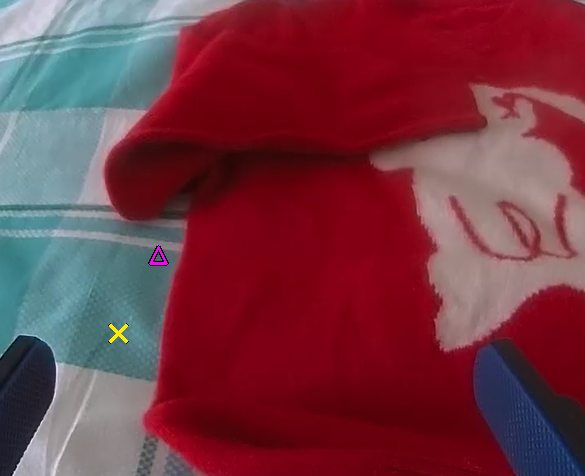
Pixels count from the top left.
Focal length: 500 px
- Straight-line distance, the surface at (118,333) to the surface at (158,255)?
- roughly 47 mm
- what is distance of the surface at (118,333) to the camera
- roughly 217 mm
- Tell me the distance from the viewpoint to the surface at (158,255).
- roughly 246 mm
